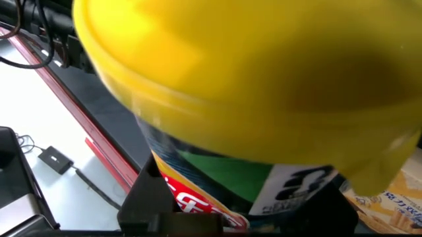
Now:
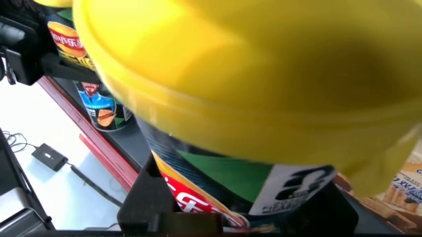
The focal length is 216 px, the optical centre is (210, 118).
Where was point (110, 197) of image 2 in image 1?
[113, 202]
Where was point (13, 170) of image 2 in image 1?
[25, 177]
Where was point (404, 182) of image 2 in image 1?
[410, 207]
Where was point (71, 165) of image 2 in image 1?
[76, 169]
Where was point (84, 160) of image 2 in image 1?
[89, 164]
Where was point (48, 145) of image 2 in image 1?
[55, 148]
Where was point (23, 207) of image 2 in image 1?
[34, 213]
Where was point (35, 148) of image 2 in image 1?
[42, 150]
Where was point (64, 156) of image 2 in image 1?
[70, 159]
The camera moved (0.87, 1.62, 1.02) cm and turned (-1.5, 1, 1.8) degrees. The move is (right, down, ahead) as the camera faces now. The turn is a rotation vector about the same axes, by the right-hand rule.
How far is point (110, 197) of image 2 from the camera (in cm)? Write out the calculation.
Match in image 1: (113, 202)
Lens distortion: small
With the camera's turn undone = (113, 202) rotated by (1.5, -1, -1.8) degrees = (112, 199)
Shift in x = 112 - 110 = 2 px, too small to triangulate
Depth by eye: about 118.8 cm
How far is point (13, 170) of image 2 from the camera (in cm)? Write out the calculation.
Match in image 1: (25, 177)
Lens distortion: small
With the camera's turn undone = (25, 177) rotated by (1.5, -1, -1.8) degrees = (22, 178)
Shift in x = 22 - 13 = 9 px, too small to triangulate
Depth by eye: about 42.1 cm
